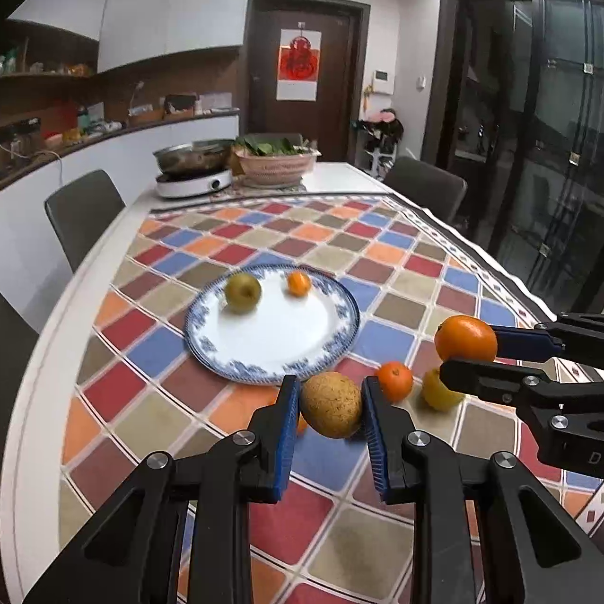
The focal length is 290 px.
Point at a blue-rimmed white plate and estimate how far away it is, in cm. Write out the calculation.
Pixel: (277, 342)
Opposite edges: (183, 328), (360, 320)
Span in the image = sqrt((360 - 183)**2 + (328 - 320)**2) = 177 px
Actual span ~ 21.7 cm
Depth = focal length * actual span / span in the image = 290 * 21.7 / 177 = 35.6 cm
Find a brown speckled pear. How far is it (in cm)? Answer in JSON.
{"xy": [332, 404], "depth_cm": 10.8}
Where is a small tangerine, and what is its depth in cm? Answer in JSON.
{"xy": [299, 284], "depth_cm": 38.9}
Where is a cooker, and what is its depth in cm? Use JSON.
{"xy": [195, 171], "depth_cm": 70.3}
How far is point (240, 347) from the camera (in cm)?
32.0
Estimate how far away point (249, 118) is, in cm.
189.5
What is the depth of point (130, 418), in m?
0.231
